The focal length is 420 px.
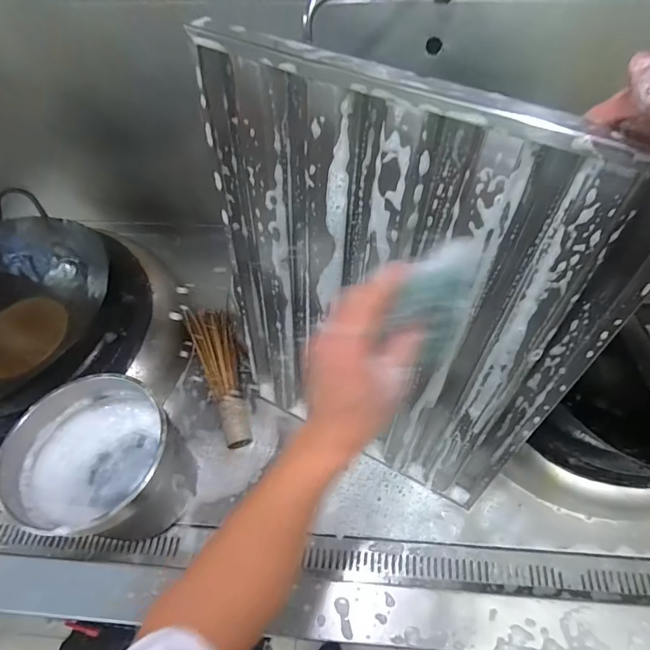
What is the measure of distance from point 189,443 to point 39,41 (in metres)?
0.900

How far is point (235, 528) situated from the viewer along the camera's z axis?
350 mm

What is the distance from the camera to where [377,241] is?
44.7 cm

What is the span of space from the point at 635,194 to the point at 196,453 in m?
0.761

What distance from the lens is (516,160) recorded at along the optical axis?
1.063 feet

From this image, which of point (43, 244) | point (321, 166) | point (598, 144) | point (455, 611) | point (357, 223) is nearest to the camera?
point (598, 144)

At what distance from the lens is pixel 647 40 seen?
66.6cm

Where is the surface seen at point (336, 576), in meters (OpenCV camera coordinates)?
(0.020, 0.416, 0.661)

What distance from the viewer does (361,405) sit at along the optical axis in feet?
1.063

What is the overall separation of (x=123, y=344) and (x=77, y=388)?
5.75 inches

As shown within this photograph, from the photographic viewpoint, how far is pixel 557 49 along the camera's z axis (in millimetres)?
716

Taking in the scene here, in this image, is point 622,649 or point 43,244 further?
point 43,244

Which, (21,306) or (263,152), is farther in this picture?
(21,306)

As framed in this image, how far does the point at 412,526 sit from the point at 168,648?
48.1 cm

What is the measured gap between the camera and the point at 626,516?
649 millimetres

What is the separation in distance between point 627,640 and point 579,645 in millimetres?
70

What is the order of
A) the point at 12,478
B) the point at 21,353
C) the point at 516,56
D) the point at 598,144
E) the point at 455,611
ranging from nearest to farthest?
the point at 598,144 → the point at 455,611 → the point at 12,478 → the point at 516,56 → the point at 21,353

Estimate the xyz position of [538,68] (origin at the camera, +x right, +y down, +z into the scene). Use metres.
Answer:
(0.370, -0.436, 0.740)

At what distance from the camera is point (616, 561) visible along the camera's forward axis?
634 mm

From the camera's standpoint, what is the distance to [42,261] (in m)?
0.912

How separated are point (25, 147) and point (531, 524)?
4.631 feet

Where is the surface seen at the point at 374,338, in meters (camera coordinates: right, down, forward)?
(0.039, 0.012, 0.319)

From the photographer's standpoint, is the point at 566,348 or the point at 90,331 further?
the point at 90,331
